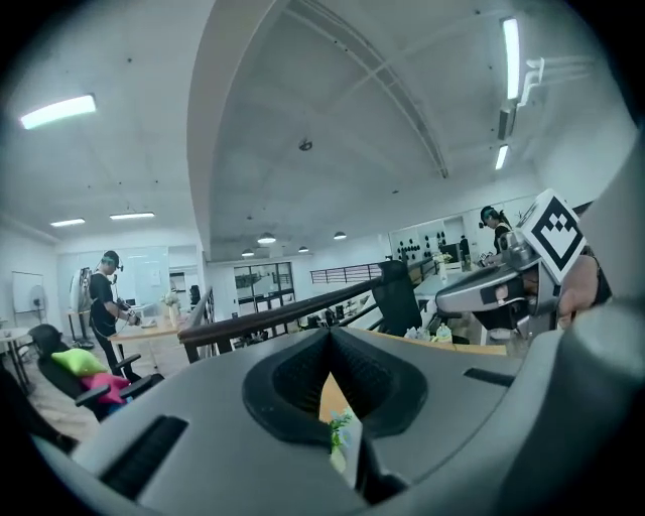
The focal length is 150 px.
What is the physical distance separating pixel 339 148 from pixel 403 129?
135.8cm

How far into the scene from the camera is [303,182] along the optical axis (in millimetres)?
3928

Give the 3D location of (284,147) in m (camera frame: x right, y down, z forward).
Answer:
(-0.779, -2.075, 2.558)

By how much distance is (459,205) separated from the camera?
3897 millimetres

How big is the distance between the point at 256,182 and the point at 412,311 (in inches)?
163.59

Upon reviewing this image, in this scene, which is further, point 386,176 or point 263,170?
point 386,176

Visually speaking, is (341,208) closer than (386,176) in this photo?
No

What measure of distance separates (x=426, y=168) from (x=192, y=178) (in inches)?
206.77

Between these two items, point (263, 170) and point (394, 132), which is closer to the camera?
point (394, 132)

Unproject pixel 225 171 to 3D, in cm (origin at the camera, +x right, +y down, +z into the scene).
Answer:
(-221.4, -183.6, 279.2)

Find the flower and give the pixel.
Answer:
(339,428)

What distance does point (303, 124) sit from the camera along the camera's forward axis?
2.083 meters

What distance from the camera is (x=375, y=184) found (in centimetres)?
454.3

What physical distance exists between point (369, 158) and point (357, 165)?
1.176ft

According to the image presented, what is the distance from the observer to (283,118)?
6.199ft

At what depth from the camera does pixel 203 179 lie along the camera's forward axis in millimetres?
1157

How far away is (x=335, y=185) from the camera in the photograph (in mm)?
4332

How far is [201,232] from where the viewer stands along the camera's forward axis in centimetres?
239.3
